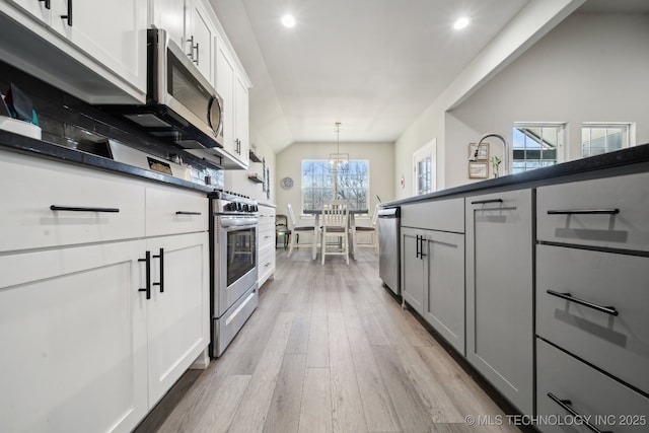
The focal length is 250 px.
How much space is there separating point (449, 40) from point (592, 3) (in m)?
2.31

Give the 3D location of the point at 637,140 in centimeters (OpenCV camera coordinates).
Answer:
(474, -115, 386)

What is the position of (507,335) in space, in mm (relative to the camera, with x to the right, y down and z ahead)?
(651, 422, 906)

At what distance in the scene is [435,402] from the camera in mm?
1019

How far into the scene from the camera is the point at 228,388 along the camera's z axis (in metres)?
1.10

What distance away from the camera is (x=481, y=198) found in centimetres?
107

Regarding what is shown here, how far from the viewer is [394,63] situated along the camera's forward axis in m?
3.34

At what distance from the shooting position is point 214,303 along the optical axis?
1336 millimetres

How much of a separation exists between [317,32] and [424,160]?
123 inches

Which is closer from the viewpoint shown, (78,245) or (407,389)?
(78,245)

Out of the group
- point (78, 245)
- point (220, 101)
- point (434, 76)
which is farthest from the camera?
point (434, 76)

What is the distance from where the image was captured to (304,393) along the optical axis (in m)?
1.07

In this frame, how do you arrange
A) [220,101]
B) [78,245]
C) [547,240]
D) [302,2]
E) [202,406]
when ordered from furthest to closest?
[302,2], [220,101], [202,406], [547,240], [78,245]

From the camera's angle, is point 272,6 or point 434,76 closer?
point 272,6

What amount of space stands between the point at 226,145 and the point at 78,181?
5.70ft

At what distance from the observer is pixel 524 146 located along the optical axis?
4137 millimetres

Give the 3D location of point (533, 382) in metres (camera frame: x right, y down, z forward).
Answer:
(0.65, 0.51, 0.79)

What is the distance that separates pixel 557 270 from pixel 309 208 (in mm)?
6253

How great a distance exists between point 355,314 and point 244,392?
1.03m

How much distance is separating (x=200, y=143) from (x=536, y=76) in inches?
196

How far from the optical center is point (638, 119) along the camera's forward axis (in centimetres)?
383

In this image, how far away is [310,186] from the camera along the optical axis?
22.7 feet

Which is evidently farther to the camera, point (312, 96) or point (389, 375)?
point (312, 96)
